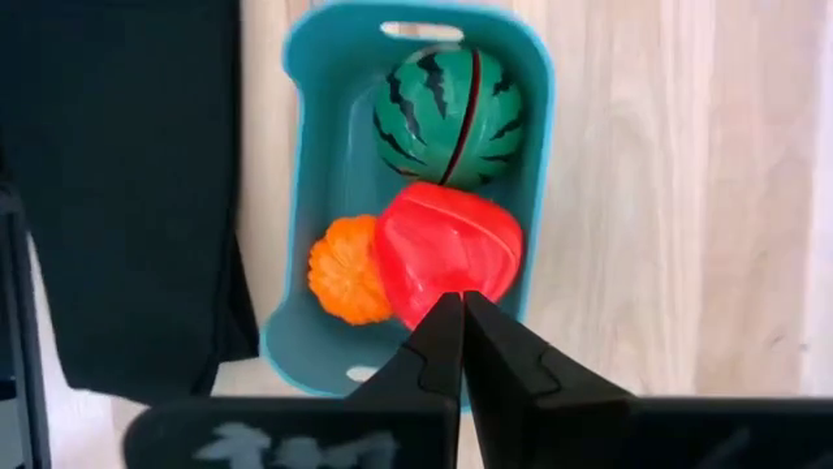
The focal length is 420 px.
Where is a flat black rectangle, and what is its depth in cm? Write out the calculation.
Position in the image: (124, 184)
Endpoints: (23, 204), (237, 192)
Apparent size = sqrt((237 - 23)^2 + (204 - 192)^2) = 214 px
Physical size: about 12.1 cm
Distance = focal length * physical size / apparent size = 420 * 12.1 / 214 = 23.7 cm
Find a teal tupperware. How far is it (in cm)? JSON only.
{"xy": [328, 170], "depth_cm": 20.7}
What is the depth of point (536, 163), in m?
0.157
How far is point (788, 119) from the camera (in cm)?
19.6
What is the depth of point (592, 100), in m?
0.204
